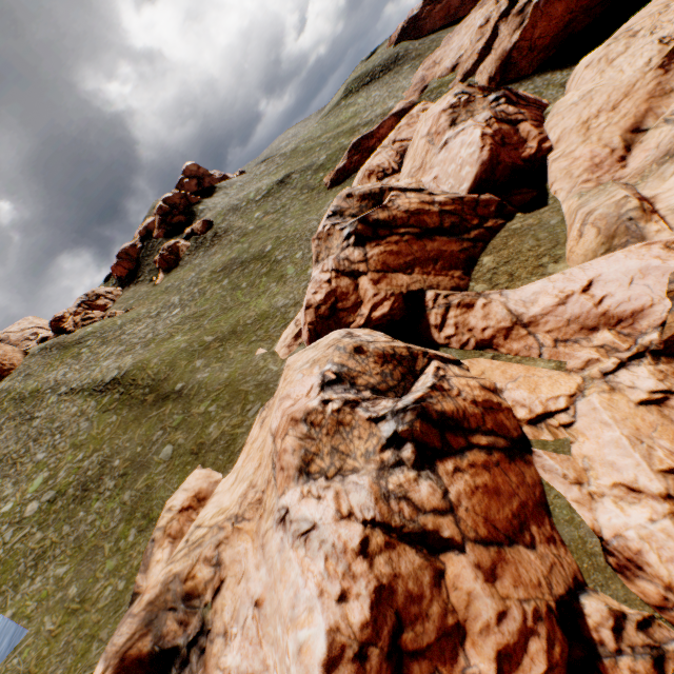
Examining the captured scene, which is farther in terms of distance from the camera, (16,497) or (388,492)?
(16,497)

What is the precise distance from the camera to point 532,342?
54.7ft

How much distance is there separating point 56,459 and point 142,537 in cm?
1646

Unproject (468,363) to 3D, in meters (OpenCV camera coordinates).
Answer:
(7.06, 1.45, 18.14)

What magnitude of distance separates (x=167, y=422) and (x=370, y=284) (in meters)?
20.1

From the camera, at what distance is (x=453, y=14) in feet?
223

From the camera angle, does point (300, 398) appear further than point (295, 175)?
No

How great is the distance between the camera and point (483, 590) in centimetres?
931

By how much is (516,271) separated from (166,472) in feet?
89.4

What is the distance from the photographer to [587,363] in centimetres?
1464

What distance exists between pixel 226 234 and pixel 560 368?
51889 millimetres

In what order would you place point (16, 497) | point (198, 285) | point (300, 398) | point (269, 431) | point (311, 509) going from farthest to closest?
point (198, 285) → point (16, 497) → point (269, 431) → point (300, 398) → point (311, 509)

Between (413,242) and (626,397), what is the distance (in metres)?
14.5

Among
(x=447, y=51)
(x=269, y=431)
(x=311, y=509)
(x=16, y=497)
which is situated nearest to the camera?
(x=311, y=509)

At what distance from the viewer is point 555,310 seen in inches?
642

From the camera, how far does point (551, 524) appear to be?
472 inches

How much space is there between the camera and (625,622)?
31.3 feet

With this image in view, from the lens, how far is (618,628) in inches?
375

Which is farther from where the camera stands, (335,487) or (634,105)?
(634,105)

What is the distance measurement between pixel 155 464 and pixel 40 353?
131 ft

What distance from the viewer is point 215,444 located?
2391 centimetres

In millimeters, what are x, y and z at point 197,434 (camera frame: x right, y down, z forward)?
(-10507, 7335, 25375)

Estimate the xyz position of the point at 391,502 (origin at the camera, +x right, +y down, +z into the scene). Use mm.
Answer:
(1697, 5191, 10547)
